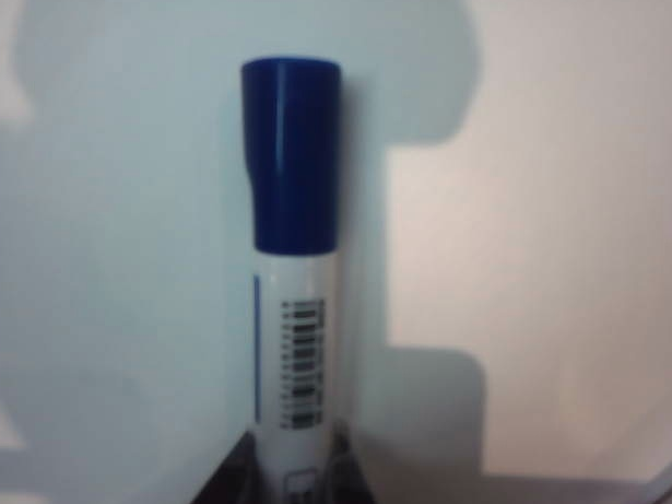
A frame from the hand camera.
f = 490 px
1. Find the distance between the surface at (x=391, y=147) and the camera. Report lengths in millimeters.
86 millimetres.
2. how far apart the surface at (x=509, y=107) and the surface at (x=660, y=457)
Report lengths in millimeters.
73 millimetres.
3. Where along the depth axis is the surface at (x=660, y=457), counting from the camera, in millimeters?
95 millimetres.
